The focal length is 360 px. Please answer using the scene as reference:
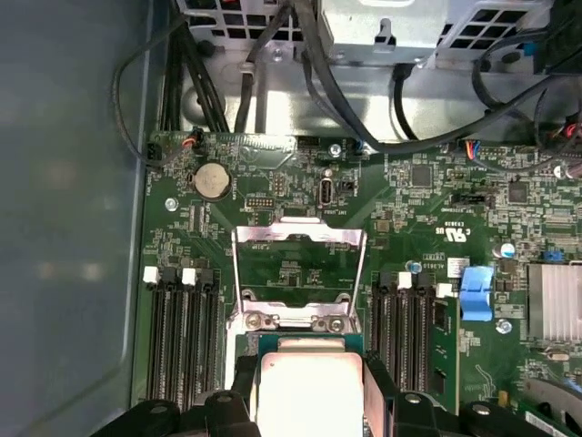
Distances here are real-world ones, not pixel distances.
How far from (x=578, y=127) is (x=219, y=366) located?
0.804 feet

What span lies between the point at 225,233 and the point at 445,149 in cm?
13.9

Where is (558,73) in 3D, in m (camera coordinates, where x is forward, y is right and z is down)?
(0.172, 0.130, -0.072)

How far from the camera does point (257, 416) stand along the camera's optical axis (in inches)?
5.57

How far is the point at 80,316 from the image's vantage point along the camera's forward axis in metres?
0.15

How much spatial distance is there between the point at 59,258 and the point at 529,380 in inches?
8.71

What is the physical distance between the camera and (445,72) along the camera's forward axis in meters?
0.23

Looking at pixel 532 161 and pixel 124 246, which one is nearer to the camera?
pixel 124 246

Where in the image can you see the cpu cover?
[300, 228]

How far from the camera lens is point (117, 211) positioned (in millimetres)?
184

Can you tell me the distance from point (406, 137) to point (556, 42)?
8.6 centimetres

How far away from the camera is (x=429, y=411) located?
99 mm

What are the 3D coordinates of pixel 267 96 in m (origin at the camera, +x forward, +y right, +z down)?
(0.232, -0.014, -0.081)

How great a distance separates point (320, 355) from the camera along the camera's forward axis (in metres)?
0.15

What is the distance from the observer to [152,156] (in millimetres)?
205

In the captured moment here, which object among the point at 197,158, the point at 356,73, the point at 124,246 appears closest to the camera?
the point at 124,246

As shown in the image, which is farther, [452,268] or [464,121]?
[464,121]

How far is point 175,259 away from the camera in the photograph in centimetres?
20.7
